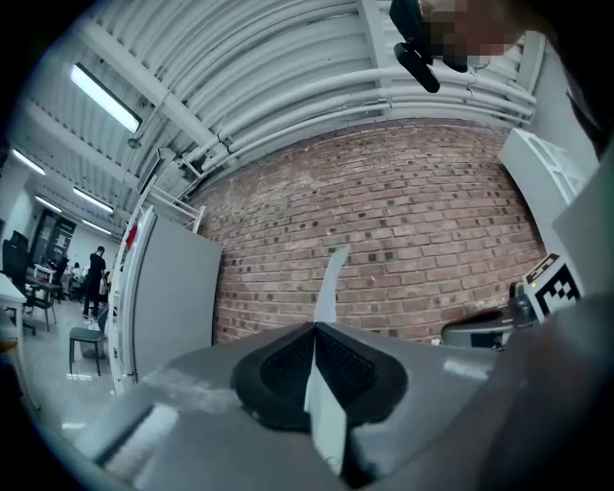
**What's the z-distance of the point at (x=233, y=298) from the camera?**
It's about 33.7 inches away.

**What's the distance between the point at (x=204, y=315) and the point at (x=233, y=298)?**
They're about 8.5 inches apart.

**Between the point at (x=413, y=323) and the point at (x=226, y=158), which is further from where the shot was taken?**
The point at (x=226, y=158) is farther.

